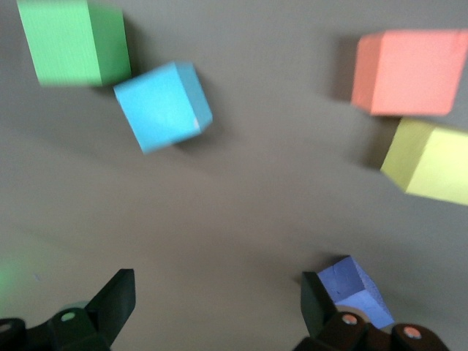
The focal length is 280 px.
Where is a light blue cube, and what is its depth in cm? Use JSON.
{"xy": [163, 102], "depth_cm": 24.6}
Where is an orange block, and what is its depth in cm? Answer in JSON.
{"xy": [408, 71], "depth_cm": 21.5}
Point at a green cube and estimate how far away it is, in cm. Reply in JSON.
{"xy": [75, 36], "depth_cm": 23.2}
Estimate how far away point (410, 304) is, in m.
0.376
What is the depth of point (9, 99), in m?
0.320
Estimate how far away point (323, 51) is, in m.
0.272
